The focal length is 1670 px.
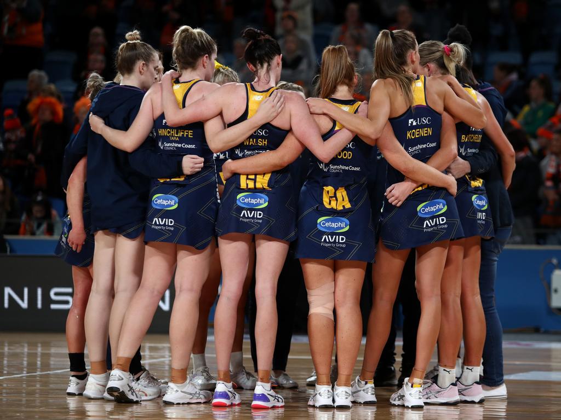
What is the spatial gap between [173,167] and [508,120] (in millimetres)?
10503

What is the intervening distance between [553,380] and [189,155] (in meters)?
3.53

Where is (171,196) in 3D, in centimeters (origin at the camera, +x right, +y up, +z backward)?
(-57, 7, -866)

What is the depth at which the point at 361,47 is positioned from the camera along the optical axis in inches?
891

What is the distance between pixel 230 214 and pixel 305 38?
14.7 m

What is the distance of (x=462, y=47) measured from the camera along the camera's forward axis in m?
9.66

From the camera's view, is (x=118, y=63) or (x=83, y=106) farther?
(x=83, y=106)

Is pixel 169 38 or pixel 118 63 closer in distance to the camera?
pixel 118 63

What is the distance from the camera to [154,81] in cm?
939

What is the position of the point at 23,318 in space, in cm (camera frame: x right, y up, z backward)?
(-259, -110, -1684)

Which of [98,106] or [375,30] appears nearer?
[98,106]

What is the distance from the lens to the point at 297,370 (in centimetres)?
1176

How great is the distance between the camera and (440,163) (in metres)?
8.71

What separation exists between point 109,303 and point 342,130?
1712mm

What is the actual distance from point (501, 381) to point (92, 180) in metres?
2.60

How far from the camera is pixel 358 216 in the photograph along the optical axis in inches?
335

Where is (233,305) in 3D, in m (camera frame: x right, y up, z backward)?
(-0.24, -0.49, -8.54)

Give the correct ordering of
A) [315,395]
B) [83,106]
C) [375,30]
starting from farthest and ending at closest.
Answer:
[375,30] > [83,106] > [315,395]

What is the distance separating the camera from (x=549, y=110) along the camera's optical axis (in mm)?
20859

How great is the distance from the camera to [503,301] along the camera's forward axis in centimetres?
1662

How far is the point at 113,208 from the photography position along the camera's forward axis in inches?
351

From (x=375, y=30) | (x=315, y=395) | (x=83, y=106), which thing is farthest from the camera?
(x=375, y=30)

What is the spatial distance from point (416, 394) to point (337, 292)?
658 mm
